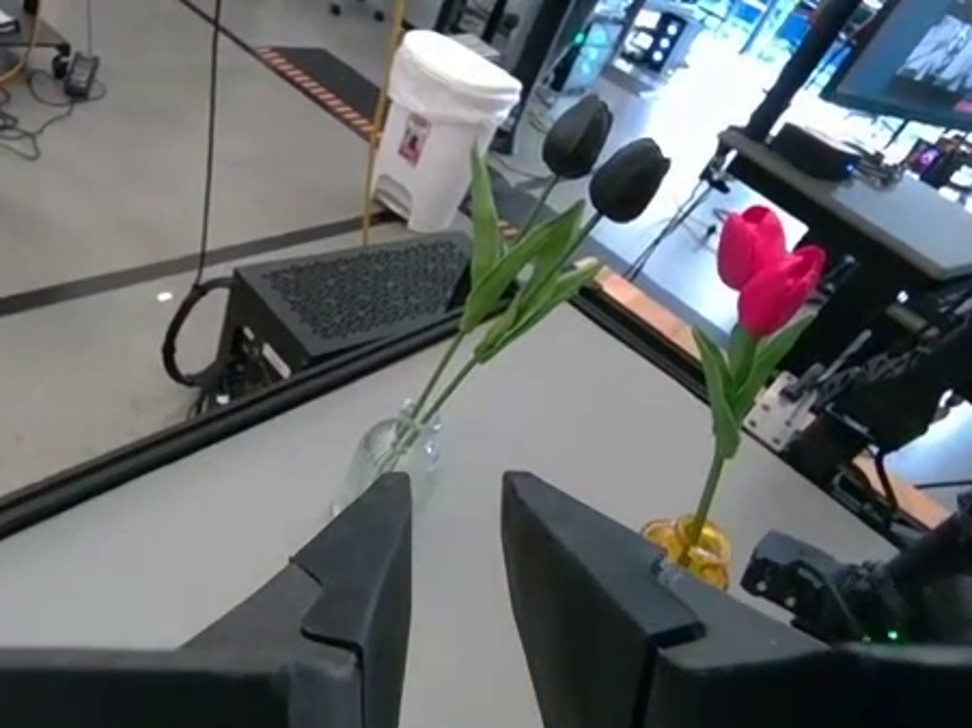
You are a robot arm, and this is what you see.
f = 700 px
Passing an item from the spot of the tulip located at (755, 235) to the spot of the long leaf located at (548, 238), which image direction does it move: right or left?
left

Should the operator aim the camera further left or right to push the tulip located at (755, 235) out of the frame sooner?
left

